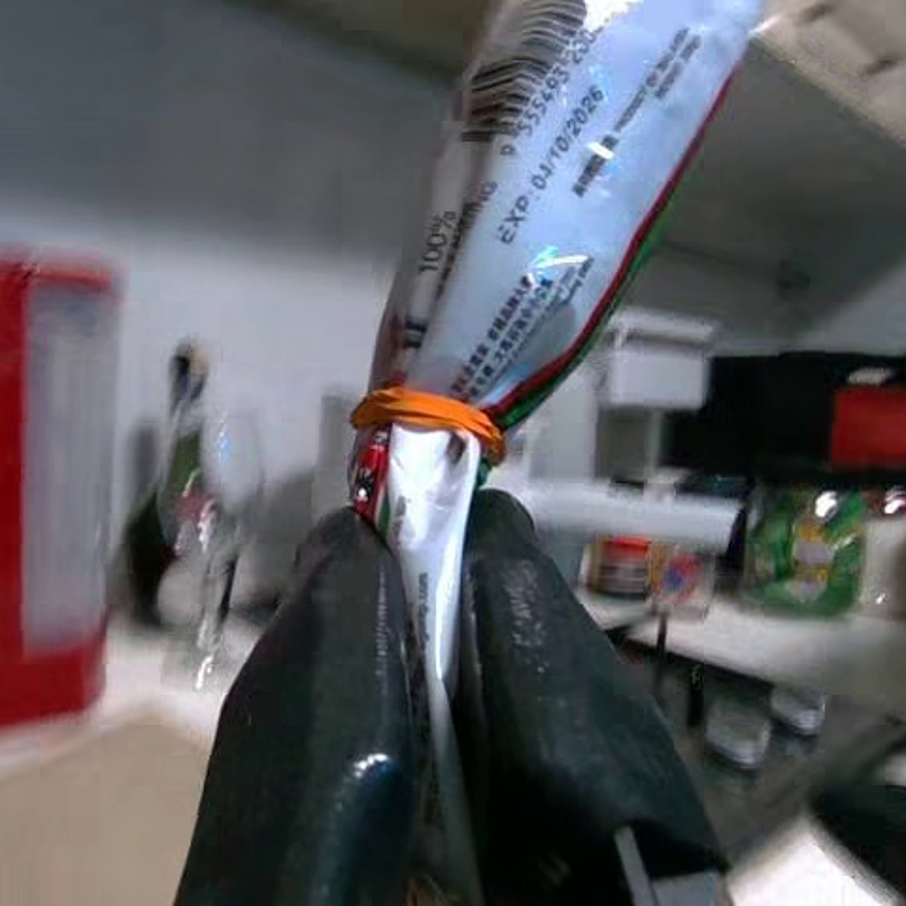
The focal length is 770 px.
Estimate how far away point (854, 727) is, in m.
0.517
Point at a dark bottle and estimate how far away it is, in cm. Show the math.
Position in the image: (159, 533)
Opposite edges: (135, 618), (205, 360)
Size in pixels = sqrt((205 - 135)**2 + (618 - 360)**2) = 267 px
Real size ~ 21.3 cm
Distance = focal length * real size / size in pixels = 770 * 21.3 / 267 = 61.4 cm
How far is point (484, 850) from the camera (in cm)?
6.4
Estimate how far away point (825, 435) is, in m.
0.914
